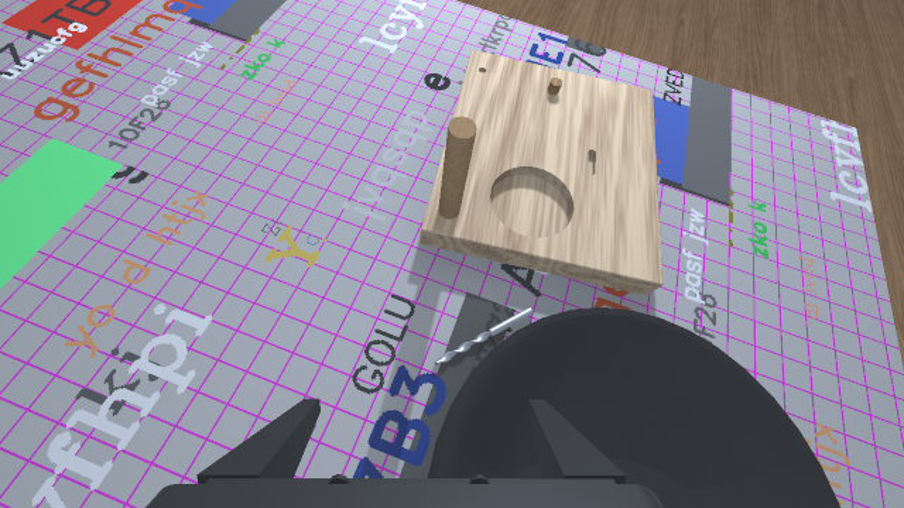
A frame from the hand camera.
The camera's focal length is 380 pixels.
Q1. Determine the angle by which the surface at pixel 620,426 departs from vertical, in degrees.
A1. Approximately 90°.

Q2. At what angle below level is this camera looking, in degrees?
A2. Approximately 64°.

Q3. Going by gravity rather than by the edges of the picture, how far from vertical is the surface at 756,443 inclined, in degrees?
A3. Approximately 37°.

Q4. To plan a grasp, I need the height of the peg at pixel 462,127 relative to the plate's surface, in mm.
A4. Approximately 58 millimeters.

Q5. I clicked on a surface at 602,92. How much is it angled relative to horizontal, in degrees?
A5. Approximately 0°.

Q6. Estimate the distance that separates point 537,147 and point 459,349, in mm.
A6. Approximately 124 millimeters.

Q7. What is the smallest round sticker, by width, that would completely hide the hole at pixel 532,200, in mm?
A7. Approximately 46 millimeters.

